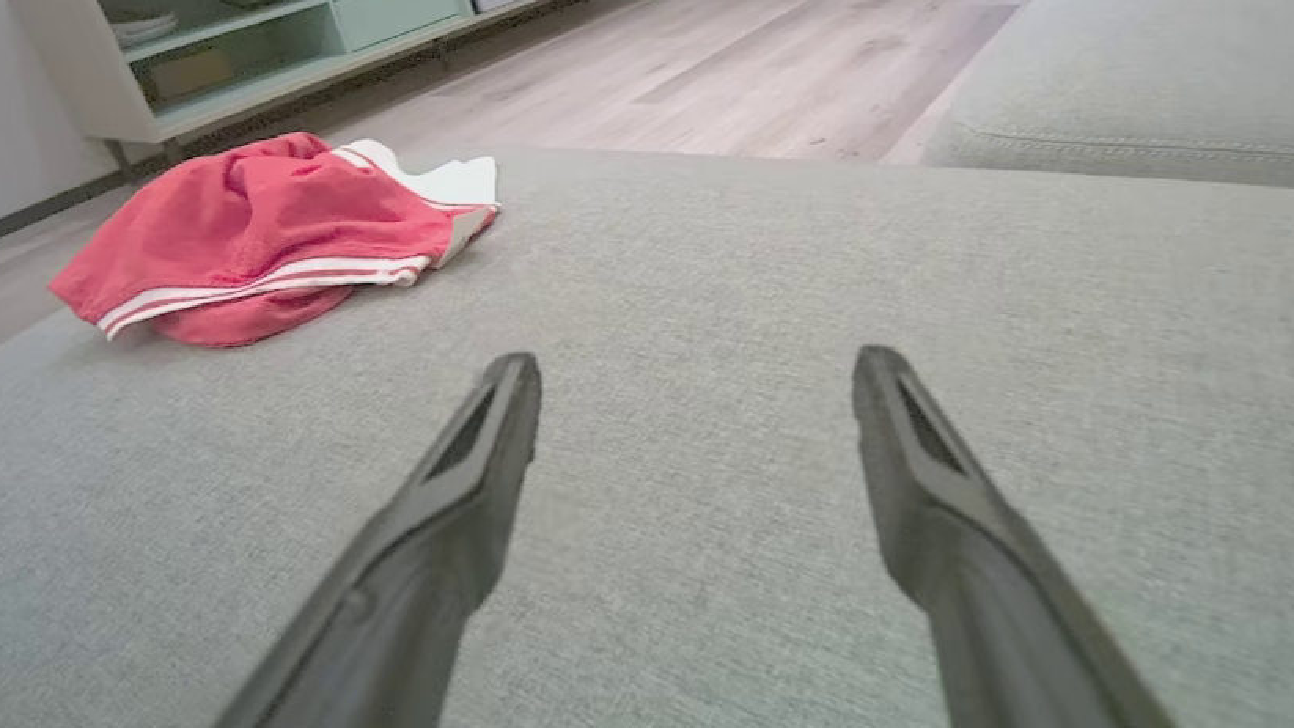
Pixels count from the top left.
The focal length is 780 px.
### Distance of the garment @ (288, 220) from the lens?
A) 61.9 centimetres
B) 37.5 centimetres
B

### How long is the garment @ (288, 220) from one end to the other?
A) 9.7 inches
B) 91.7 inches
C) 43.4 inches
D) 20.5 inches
A

